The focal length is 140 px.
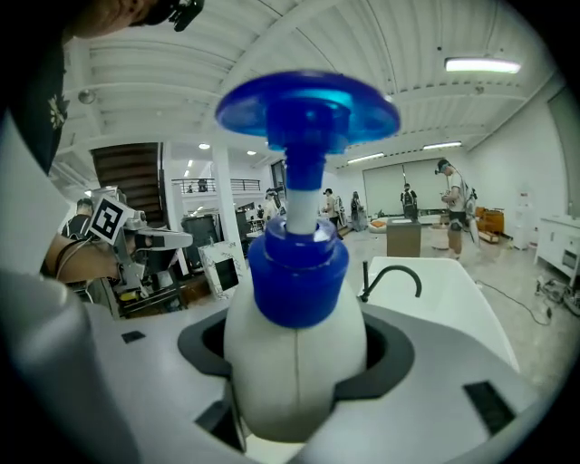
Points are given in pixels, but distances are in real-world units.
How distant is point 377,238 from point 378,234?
2.037ft

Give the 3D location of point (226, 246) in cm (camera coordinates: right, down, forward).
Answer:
(-90.8, 18.7, 174.7)

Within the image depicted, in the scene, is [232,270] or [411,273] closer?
[411,273]

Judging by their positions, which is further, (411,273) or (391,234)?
(391,234)

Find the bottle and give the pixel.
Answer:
[294,362]

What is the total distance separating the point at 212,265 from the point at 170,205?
1.151 metres

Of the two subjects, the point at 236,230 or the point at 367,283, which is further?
the point at 236,230

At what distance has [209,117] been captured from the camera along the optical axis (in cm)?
149.1

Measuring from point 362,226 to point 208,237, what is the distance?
4955 millimetres

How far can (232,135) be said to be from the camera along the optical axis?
2.221 metres

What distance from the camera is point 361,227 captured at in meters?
4.926

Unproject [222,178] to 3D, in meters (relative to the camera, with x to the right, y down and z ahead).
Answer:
(-1.205, -0.914, 2.105)

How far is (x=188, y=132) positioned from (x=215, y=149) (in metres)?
0.587

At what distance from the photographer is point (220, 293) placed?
5.362ft

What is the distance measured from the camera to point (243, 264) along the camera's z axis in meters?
2.349

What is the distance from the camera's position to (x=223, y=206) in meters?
2.132

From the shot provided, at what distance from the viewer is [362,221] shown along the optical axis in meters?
4.901

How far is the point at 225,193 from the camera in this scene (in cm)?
214.9
